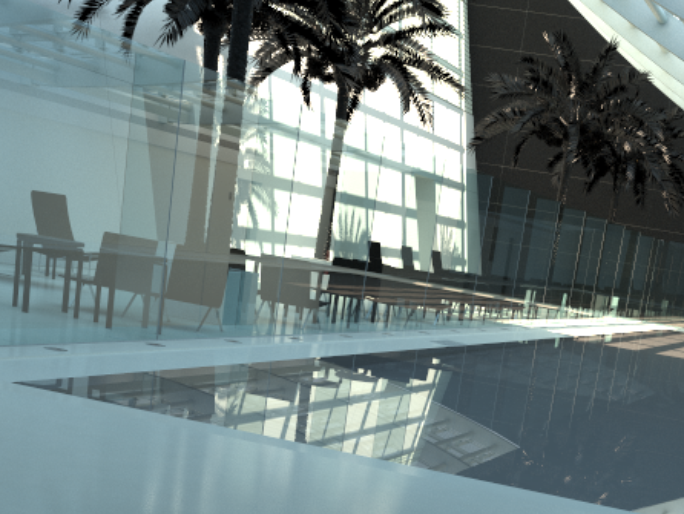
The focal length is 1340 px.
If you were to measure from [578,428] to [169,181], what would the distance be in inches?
183

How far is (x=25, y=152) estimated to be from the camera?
11.5 m

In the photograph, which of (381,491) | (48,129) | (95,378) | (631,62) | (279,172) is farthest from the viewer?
(631,62)

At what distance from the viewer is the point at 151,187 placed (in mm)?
13441

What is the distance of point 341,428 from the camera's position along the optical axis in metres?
9.97

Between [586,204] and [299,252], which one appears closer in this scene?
[299,252]

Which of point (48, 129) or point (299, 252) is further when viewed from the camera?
point (299, 252)

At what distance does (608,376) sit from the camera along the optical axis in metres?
19.0

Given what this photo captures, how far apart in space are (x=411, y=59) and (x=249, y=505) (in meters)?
23.1

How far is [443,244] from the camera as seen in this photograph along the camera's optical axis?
2230 cm

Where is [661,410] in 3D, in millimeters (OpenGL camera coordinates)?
(3651, -1677, -15205)

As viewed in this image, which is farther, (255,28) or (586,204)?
(586,204)

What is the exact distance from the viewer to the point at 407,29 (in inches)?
1143

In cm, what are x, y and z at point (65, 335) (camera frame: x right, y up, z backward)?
(-242, -71, -1231)

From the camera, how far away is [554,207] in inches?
1151

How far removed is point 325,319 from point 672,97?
29624mm

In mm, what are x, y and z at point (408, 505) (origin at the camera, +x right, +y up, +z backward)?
(342, -1306, -7163)

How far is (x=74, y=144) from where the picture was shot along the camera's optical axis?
12183 mm

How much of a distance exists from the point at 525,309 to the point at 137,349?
53.9 feet

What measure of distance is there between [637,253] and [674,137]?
3860 mm

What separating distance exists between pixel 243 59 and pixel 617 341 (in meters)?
14.5

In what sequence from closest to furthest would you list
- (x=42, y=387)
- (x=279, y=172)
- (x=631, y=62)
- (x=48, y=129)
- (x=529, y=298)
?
1. (x=42, y=387)
2. (x=48, y=129)
3. (x=279, y=172)
4. (x=529, y=298)
5. (x=631, y=62)

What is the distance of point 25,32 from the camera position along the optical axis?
1143 cm
